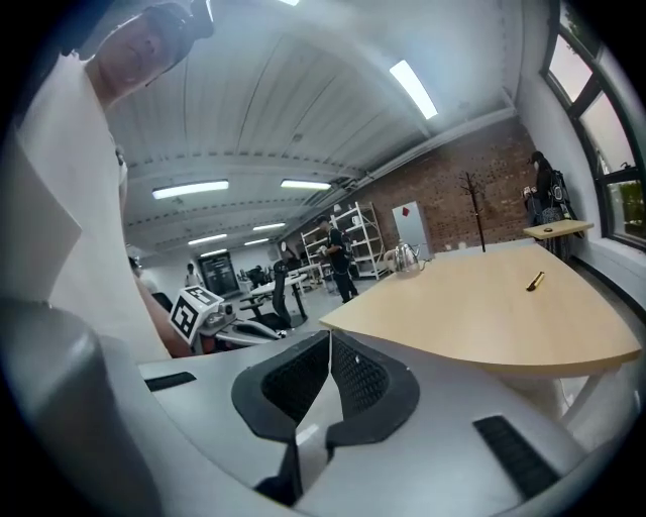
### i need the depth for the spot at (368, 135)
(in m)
2.177 m.

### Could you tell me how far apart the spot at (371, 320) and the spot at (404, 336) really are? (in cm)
Looks like 15.0 cm.

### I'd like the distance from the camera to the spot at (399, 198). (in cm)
About 313.9 cm from the camera.

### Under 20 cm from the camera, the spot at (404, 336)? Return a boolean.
false

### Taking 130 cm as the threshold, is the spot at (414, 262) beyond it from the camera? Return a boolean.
false

